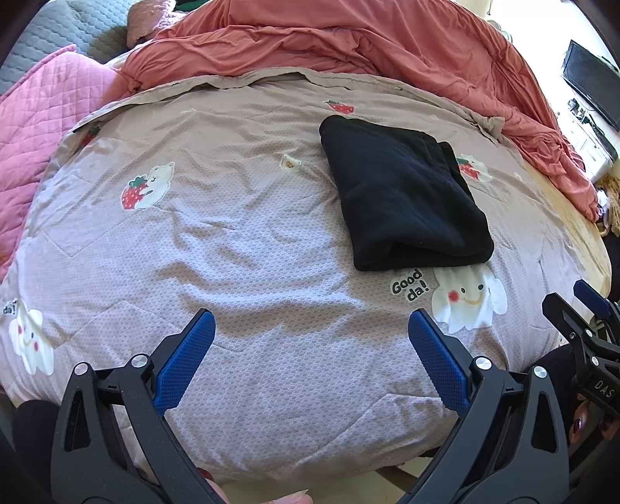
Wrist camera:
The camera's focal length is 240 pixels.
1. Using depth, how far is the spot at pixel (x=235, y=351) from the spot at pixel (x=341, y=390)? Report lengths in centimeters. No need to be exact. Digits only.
10
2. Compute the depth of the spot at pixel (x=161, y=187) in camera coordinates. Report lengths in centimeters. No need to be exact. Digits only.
28
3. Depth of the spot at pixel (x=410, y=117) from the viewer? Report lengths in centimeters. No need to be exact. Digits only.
46
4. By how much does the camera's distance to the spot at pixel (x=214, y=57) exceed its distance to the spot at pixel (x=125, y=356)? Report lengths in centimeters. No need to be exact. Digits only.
25
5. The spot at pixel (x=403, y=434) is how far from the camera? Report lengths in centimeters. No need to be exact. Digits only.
15
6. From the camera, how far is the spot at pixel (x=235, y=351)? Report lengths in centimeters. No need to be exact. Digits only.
18
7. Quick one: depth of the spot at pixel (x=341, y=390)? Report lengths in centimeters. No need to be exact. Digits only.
17
